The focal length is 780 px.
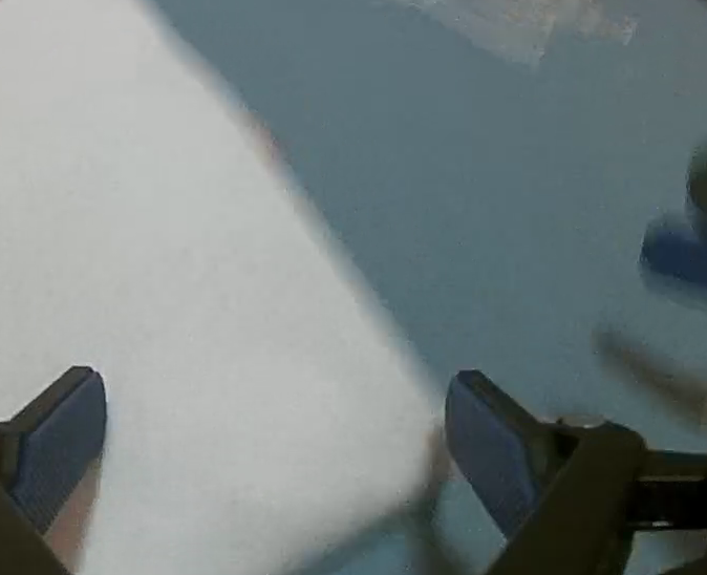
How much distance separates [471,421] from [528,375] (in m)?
0.113

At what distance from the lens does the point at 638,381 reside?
0.863 ft

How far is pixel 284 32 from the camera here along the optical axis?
12.41 inches

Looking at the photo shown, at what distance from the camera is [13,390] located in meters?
0.151

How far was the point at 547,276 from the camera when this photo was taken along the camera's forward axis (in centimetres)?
27.9

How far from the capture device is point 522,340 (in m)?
0.252

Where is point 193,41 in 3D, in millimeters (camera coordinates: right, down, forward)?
(-61, -94, 284)

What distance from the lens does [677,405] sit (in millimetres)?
263

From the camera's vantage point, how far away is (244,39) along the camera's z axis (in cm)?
29.8

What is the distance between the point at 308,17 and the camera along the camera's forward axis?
0.330 m

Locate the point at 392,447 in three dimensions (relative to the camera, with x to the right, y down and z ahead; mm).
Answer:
(9, 37, 178)

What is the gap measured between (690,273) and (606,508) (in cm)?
15.4

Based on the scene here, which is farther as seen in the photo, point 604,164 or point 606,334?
point 604,164

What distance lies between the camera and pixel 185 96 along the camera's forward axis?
0.687 ft

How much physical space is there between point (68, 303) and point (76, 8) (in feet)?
0.358

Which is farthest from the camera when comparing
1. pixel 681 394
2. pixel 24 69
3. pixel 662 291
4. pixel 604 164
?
pixel 604 164

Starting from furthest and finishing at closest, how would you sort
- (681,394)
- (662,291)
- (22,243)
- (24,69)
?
(662,291) > (681,394) > (24,69) > (22,243)

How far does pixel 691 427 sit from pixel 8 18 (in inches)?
10.51

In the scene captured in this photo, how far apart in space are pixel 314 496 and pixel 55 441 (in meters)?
0.067

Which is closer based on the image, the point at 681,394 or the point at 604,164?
the point at 681,394

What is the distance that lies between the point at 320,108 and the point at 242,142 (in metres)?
0.089

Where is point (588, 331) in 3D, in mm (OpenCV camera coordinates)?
(84, 17, 269)

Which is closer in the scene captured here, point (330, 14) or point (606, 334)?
point (606, 334)
